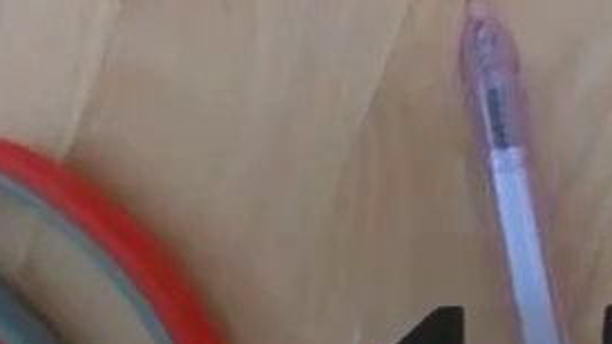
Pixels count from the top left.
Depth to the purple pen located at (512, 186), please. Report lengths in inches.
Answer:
Approximately 4.7 inches.
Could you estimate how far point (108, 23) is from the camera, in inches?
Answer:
Approximately 5.4 inches.
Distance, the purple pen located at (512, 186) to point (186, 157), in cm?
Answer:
Approximately 5.6 centimetres.
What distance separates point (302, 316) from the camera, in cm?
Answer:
Approximately 12.6 centimetres.
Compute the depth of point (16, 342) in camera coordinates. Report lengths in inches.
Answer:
Approximately 5.0 inches.
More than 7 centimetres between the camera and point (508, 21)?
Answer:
Yes.
